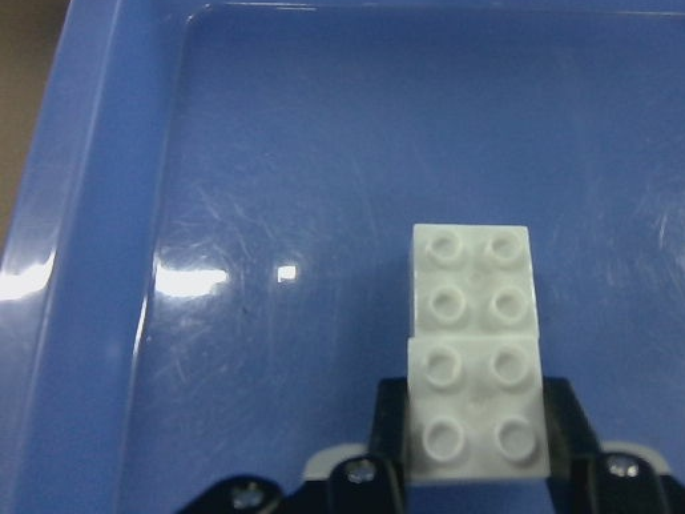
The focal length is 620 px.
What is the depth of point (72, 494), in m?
0.14
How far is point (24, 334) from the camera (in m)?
0.13
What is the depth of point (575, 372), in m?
0.17
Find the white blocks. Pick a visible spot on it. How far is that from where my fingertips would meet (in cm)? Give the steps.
Where the fingertips would meet: at (473, 417), depth: about 16.0 cm
White blocks: at (472, 354), depth: about 15.0 cm
Forward = object depth - fingertip depth = 15.0 - 16.0 = -1.0 cm
Right of the fingertips: about -0.1 cm
Down from the fingertips: about -1.9 cm
Distance = sqrt(forward^2 + right^2 + down^2) = sqrt((-1.0)^2 + (-0.1)^2 + (-1.9)^2) = 2.1 cm
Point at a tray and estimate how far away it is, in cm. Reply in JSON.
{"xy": [266, 209], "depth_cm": 18.9}
